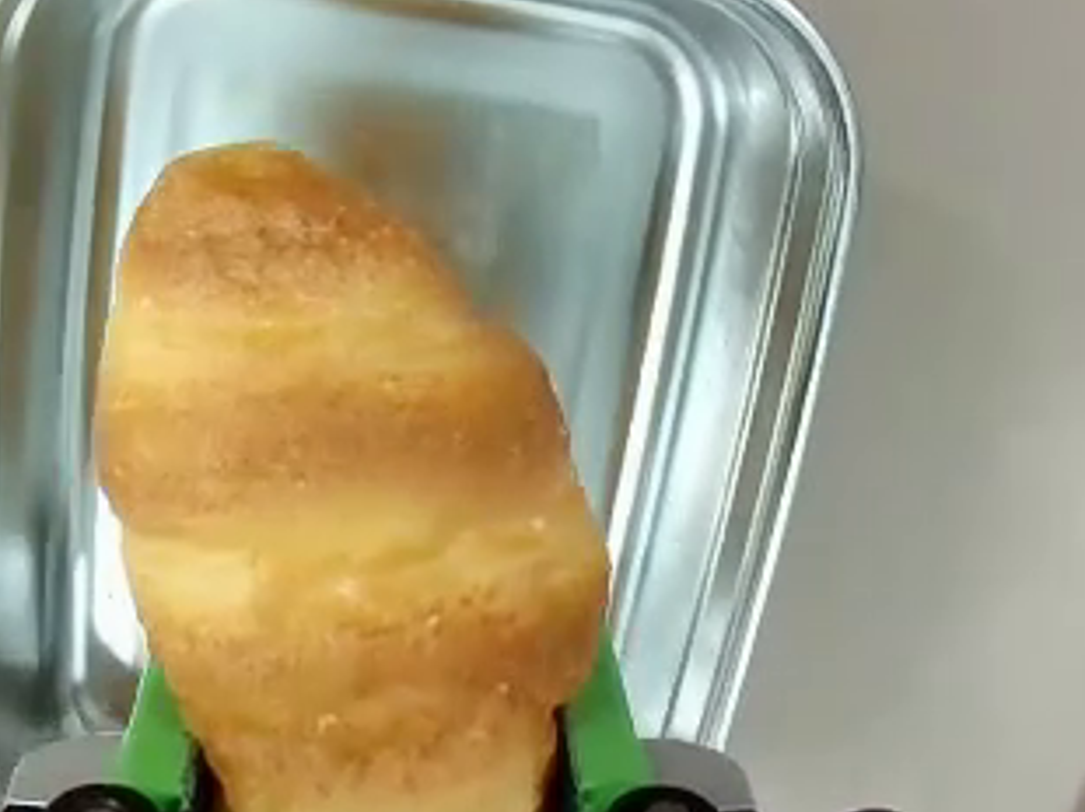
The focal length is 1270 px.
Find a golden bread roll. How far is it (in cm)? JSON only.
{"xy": [348, 491], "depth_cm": 10.8}
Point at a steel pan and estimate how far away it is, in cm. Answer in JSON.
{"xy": [19, 162], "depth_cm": 19.1}
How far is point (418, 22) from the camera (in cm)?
21.3
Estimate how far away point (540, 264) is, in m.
0.23
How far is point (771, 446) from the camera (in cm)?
18.1
